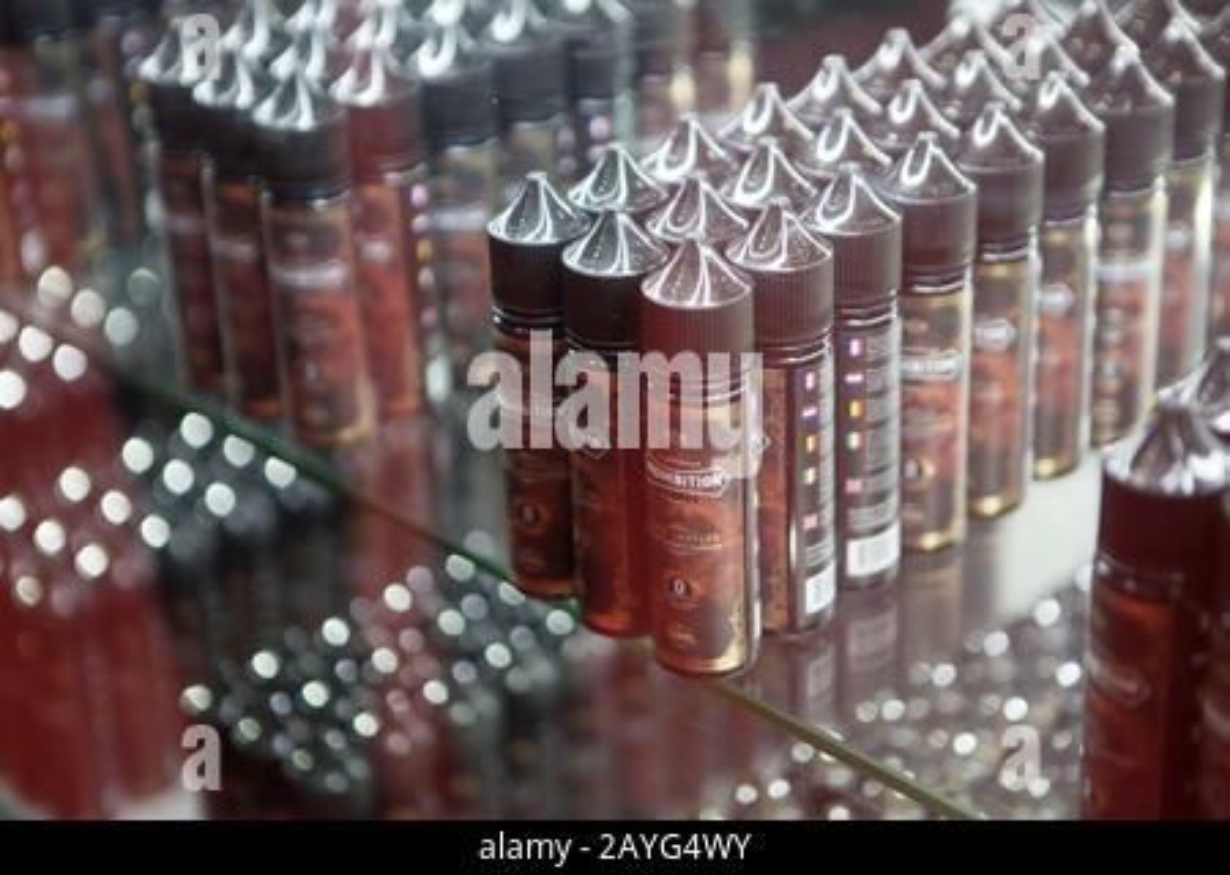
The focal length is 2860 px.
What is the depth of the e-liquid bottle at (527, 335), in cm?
74.4
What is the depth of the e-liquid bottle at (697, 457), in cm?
70.4
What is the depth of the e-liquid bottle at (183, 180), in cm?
88.1
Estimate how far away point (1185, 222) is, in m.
0.793
